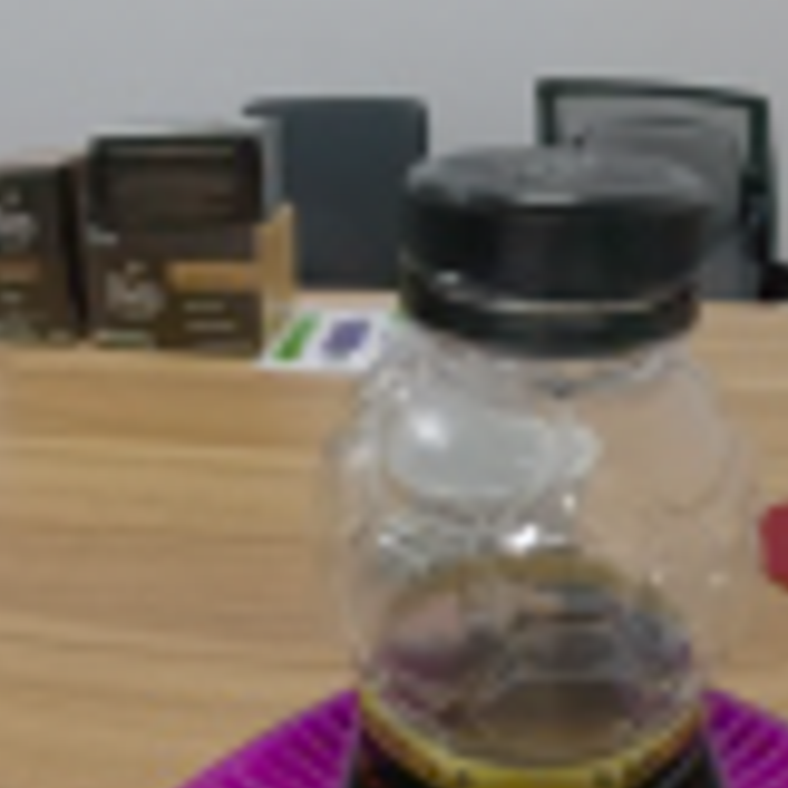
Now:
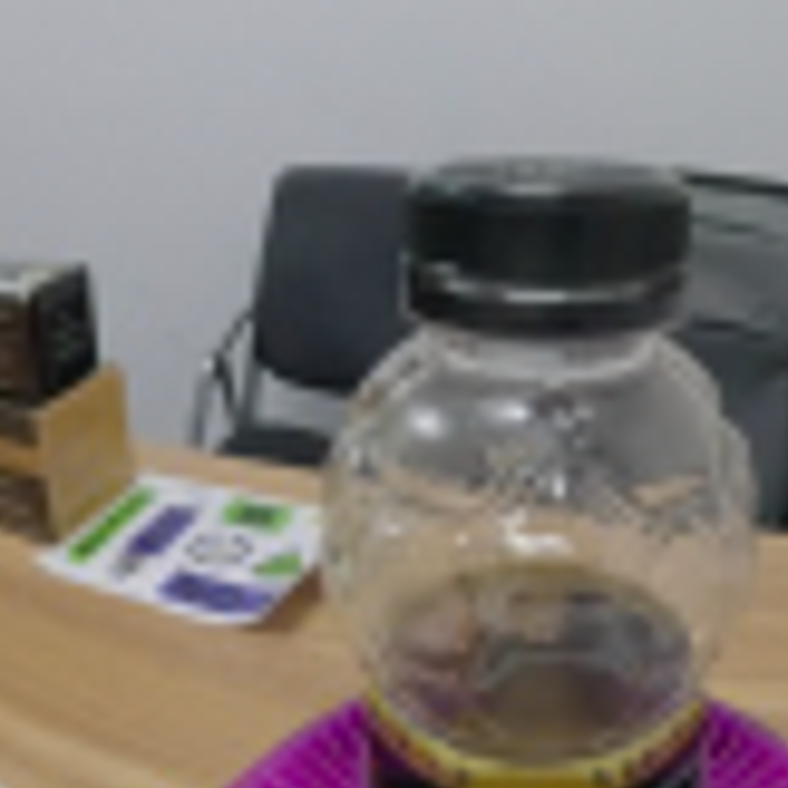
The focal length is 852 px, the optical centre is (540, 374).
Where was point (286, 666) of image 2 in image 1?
hidden
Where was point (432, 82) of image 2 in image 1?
[379, 17]
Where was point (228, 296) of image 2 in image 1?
hidden
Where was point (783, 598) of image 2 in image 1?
out of view
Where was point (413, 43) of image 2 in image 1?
out of view
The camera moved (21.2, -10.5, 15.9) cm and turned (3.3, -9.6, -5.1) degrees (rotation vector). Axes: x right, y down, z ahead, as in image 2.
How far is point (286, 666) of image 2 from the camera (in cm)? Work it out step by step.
Match in image 1: hidden, so can't triangulate
Depth ≈ 41.7 cm
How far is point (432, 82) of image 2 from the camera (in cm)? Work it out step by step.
Match in image 1: (379, 17)
Lens distortion: too large to triangulate
Depth ≈ 153.1 cm
